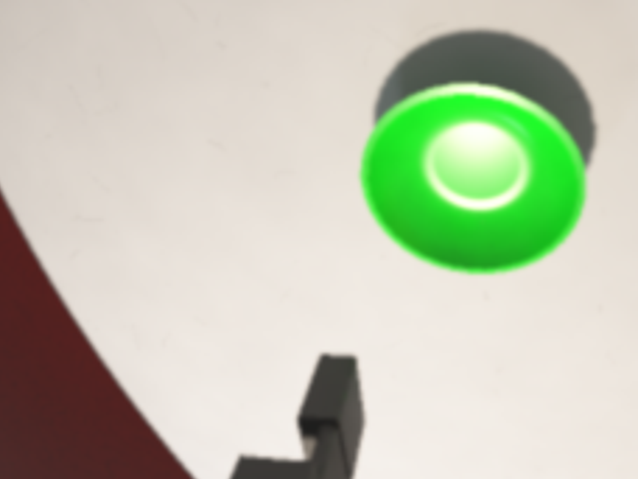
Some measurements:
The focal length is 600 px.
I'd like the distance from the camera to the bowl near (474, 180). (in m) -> Around 0.251 m.
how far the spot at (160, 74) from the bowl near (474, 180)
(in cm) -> ~15.7 cm
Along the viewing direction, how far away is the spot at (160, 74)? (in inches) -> It's about 10.8 in away.
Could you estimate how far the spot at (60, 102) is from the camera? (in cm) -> About 31.1 cm from the camera.
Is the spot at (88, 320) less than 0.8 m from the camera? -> yes
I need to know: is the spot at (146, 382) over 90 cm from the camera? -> no
